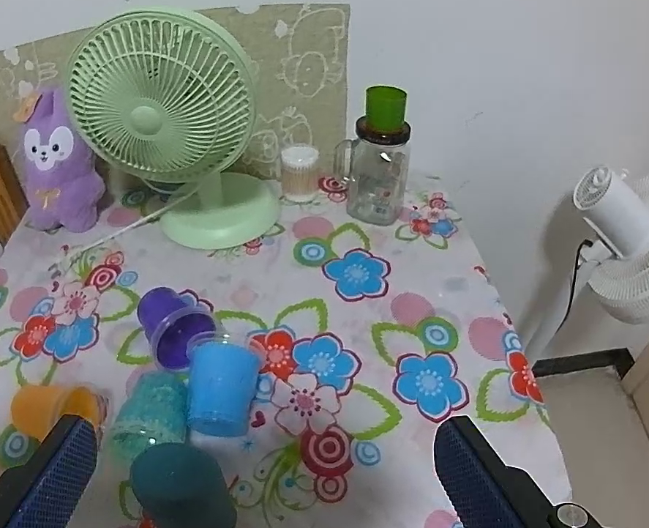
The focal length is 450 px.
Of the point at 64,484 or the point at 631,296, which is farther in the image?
the point at 631,296

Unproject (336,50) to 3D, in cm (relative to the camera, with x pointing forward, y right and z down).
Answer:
(61.1, 2.6, -31.2)

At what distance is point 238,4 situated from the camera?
1.788ft

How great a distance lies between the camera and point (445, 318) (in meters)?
0.519

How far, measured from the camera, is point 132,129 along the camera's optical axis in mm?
429

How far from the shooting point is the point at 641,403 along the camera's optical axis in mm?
1203

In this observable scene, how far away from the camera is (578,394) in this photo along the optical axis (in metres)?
1.286

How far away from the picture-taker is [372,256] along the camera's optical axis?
0.594 meters

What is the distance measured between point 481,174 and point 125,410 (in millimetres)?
695

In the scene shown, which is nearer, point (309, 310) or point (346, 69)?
point (309, 310)

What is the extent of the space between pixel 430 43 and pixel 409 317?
1.349 ft

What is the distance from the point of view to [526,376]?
459mm

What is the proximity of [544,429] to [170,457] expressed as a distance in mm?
366

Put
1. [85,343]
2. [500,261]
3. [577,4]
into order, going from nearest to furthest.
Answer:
[85,343]
[577,4]
[500,261]

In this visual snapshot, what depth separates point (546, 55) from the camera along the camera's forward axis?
63.1 centimetres

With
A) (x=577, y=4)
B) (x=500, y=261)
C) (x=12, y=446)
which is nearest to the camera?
(x=12, y=446)

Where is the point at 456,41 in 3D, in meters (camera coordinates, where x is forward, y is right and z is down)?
(0.614, 0.211, -0.341)

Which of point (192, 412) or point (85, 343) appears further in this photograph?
point (85, 343)

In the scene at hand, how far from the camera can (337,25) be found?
0.584 metres

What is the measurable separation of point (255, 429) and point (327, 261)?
0.818 feet

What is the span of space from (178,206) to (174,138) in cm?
20.5

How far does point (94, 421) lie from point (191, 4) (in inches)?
21.36

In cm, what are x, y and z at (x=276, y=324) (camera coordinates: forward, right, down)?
(50.2, -5.4, 6.8)
